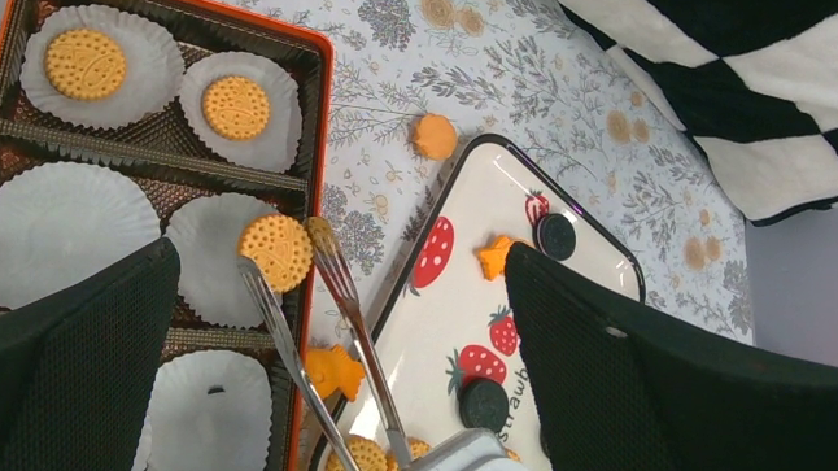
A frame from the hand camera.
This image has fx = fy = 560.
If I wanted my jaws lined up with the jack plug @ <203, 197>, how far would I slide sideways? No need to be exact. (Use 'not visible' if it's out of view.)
not visible
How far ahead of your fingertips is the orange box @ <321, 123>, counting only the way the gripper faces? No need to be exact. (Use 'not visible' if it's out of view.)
Looks like 20cm.
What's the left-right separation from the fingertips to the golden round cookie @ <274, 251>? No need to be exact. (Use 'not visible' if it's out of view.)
From here, 4cm left.
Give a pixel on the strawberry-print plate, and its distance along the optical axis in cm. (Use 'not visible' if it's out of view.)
<474, 305>, 48cm
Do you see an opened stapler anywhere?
No.
